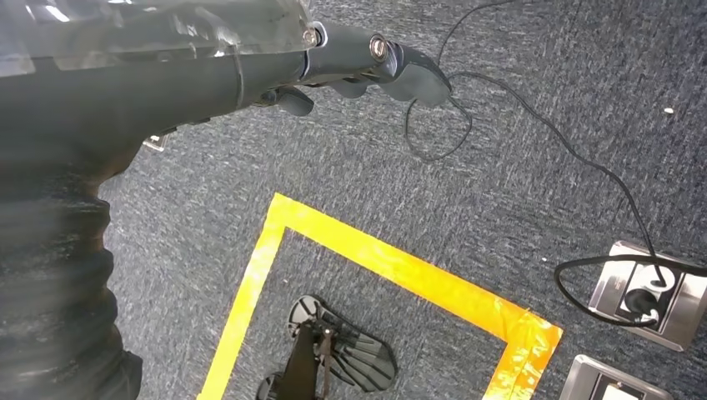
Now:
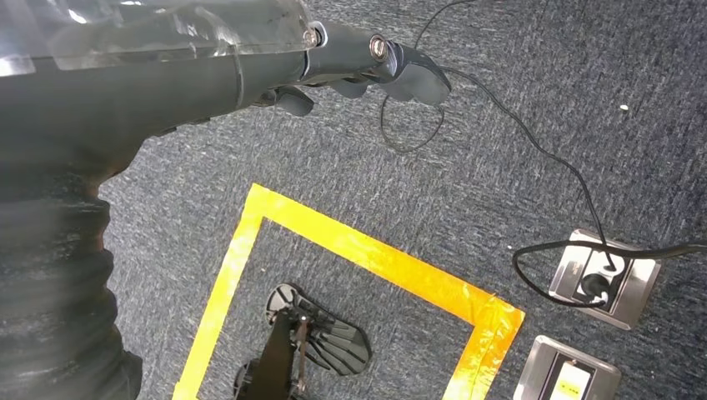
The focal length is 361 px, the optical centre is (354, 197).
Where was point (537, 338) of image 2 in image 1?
[576, 358]
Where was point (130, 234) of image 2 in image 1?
[154, 244]
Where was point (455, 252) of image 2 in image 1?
[485, 264]
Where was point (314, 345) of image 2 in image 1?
[338, 359]
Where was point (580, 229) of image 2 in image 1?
[622, 241]
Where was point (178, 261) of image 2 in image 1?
[201, 271]
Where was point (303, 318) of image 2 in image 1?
[326, 331]
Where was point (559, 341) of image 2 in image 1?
[601, 361]
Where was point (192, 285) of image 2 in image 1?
[214, 295]
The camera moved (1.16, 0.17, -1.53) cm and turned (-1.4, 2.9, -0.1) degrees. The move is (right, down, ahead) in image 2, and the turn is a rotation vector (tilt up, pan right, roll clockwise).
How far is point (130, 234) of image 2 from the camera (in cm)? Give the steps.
Match in image 1: (154, 244)
Lens distortion: small
Corrected for the turn = (154, 244) rotated by (1.4, -2.9, 0.1) degrees = (130, 236)
Disparity in y = 236 - 234 = 2 px, too small to triangulate
Estimated depth ≈ 91.5 cm
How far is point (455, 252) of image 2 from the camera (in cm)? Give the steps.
Match in image 1: (485, 264)
Lens distortion: small
Corrected for the turn = (485, 264) rotated by (1.4, -2.9, 0.1) degrees = (464, 254)
Disparity in x = 464 - 455 = 9 px, too small to triangulate
Estimated depth ≈ 59.7 cm
